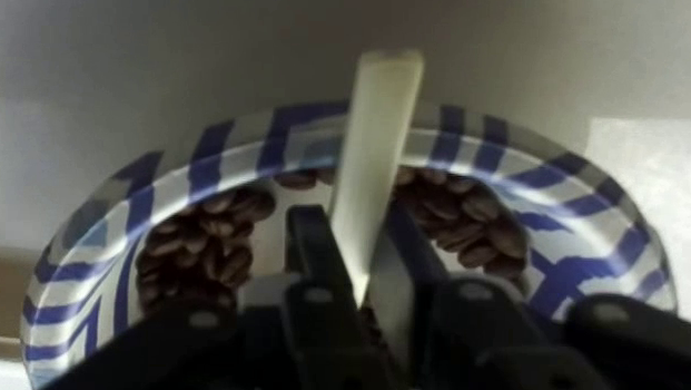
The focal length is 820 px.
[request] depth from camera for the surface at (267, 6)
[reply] Roughly 16.4 cm from the viewpoint.
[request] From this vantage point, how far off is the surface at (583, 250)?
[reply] Close to 18.0 cm.
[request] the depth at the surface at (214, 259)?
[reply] Approximately 19.1 cm.
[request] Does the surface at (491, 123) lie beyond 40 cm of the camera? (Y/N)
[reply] N
